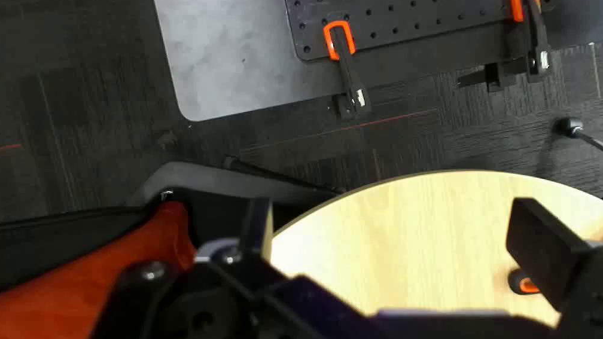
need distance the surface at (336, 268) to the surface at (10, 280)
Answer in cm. 38.4 cm
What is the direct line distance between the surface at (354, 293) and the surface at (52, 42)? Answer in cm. 116.1 cm
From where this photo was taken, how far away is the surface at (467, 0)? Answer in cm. 52.3 cm
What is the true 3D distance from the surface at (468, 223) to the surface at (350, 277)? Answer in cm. 18.4 cm
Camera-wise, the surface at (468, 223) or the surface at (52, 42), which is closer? The surface at (468, 223)
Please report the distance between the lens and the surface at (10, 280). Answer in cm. 44.6 cm
